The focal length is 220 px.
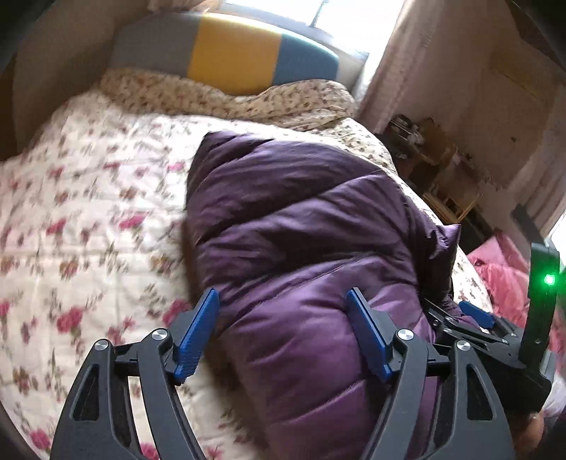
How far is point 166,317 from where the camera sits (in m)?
0.14

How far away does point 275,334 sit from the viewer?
104mm

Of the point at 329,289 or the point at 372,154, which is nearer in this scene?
the point at 329,289

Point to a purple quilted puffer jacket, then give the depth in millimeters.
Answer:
[311, 226], 141 millimeters

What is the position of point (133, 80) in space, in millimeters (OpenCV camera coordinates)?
(-555, -589, 512)

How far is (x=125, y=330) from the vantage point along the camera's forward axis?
116 mm

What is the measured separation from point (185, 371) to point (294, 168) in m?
0.15

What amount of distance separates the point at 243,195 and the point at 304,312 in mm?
93

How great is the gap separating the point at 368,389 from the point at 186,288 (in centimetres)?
14.7

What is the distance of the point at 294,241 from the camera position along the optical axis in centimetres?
13.8

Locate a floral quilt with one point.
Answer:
[88, 219]

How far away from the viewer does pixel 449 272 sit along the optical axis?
149 millimetres

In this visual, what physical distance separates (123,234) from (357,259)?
0.20 metres

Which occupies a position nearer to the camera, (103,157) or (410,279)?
(410,279)

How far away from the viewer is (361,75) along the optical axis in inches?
42.03

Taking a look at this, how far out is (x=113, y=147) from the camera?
0.777ft

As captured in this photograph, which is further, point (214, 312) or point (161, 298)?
point (161, 298)

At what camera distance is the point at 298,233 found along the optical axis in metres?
0.14

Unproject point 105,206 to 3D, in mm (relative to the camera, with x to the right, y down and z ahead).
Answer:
(-189, -34, 176)

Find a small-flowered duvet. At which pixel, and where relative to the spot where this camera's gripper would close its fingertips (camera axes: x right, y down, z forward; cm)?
[225, 99], offset (-21.6, -55.9, 55.9)
